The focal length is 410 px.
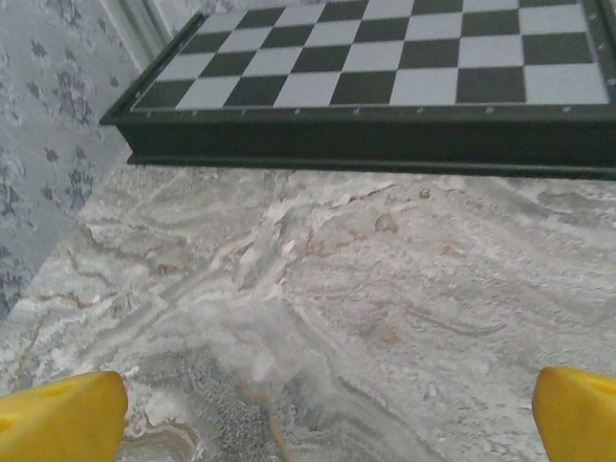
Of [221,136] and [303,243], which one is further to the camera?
[221,136]

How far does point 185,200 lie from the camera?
0.302 metres

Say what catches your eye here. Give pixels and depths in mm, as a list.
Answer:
- black-and-white chequered board (399, 81): 272 mm

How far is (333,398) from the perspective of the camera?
0.189 meters

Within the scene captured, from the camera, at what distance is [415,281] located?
0.721ft

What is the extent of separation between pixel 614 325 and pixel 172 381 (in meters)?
0.216

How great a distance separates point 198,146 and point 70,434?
9.90 inches

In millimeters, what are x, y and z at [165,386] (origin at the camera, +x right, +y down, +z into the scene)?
(-74, 80, 212)

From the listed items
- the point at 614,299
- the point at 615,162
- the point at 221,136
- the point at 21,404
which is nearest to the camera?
the point at 21,404

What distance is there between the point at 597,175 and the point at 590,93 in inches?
1.85

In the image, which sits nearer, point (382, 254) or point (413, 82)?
point (382, 254)

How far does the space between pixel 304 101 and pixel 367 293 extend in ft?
0.456

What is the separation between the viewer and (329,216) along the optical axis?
10.33 inches

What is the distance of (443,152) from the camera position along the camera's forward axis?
255 mm

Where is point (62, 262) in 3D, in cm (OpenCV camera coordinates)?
(-17.0, 2.2, 28.7)

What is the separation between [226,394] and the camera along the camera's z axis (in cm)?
20.1

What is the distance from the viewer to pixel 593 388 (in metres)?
0.074

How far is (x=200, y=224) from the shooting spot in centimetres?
28.3
